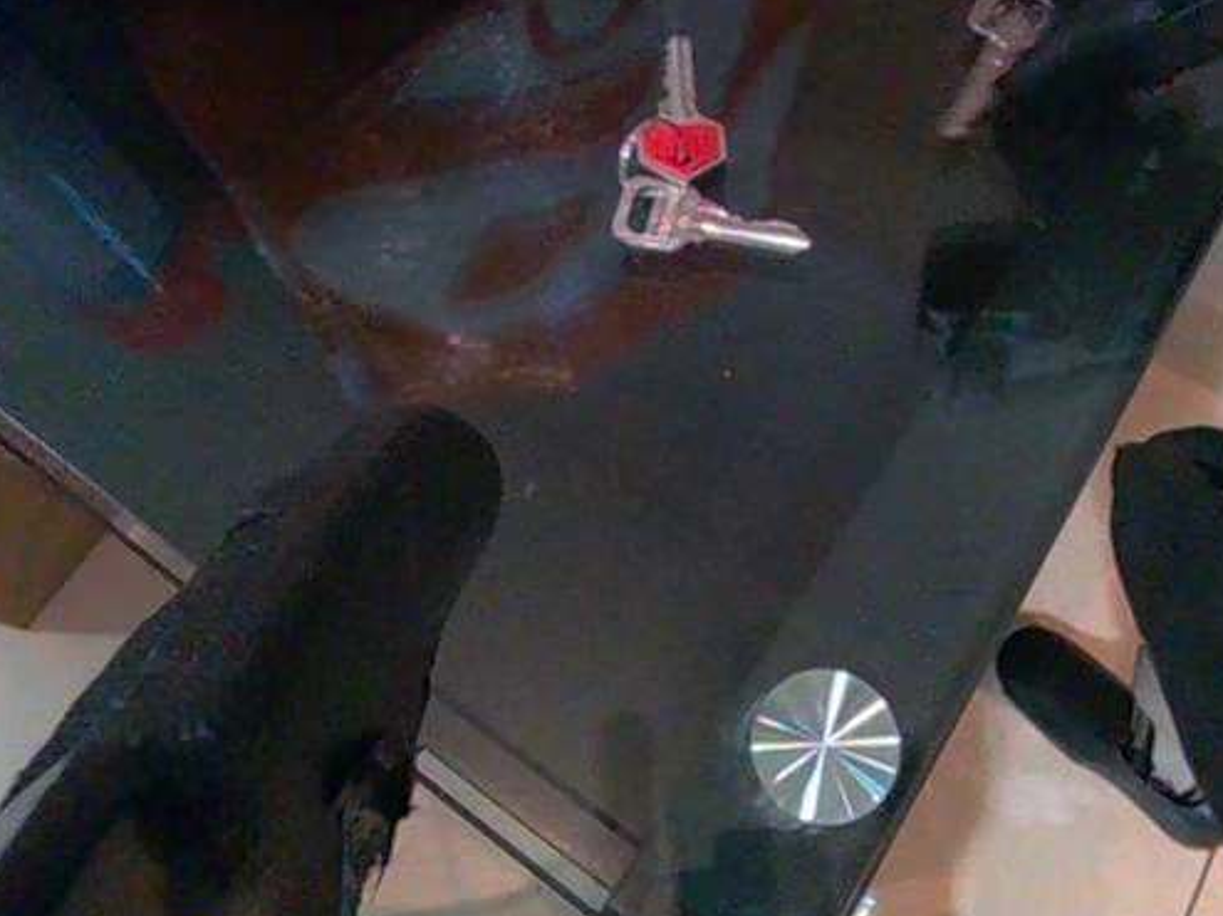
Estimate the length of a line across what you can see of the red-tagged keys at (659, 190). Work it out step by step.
Real size ~ 3.4 cm
Opposite edges: (612, 219), (727, 150)
Size in the image = sqrt((727 - 612)**2 + (219 - 150)**2) = 134 px
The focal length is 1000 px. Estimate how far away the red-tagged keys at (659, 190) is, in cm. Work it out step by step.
Distance = focal length * real size / size in the image = 1000 * 3.4 / 134 = 25.4 cm
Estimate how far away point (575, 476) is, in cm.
21.9
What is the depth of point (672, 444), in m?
0.221
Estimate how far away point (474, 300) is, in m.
0.236
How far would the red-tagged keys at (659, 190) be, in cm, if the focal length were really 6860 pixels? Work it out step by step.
Distance = focal length * real size / size in the image = 6860 * 3.4 / 134 = 174.1 cm
